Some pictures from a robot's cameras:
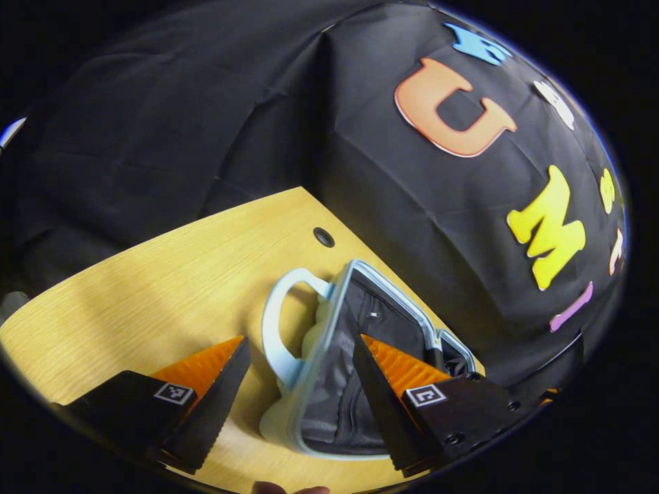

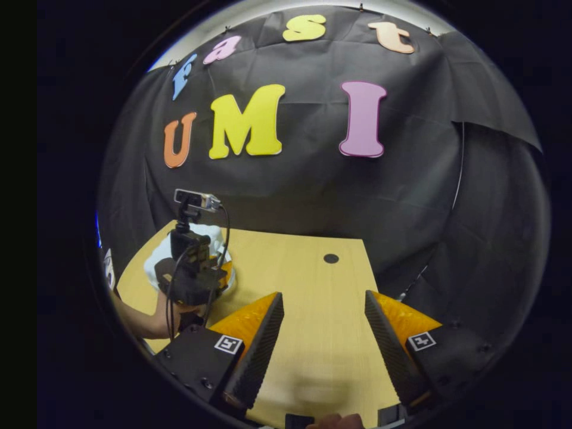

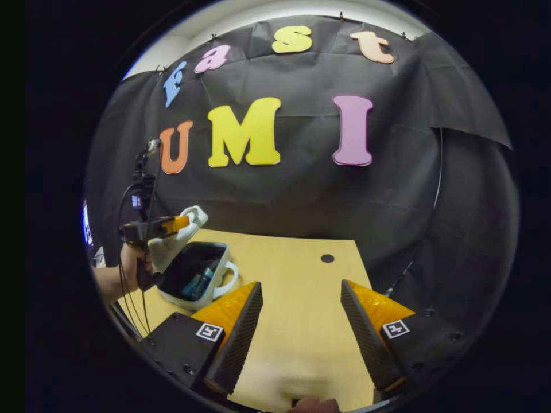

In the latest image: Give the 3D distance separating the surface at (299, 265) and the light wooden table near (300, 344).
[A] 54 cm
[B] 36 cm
B
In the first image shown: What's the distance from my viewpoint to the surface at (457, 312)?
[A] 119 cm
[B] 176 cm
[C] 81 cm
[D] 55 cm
D
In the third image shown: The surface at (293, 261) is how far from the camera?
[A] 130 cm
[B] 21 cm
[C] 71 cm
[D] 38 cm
C
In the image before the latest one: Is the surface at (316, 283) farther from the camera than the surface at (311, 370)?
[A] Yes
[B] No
A
